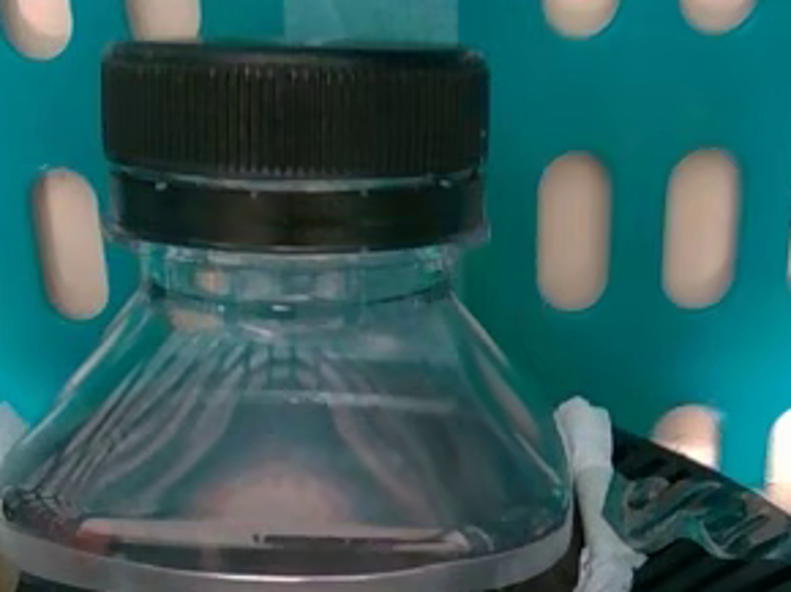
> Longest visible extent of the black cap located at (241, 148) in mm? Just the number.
36
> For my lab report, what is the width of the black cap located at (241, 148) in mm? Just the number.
17
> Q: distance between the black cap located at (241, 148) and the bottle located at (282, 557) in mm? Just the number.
36
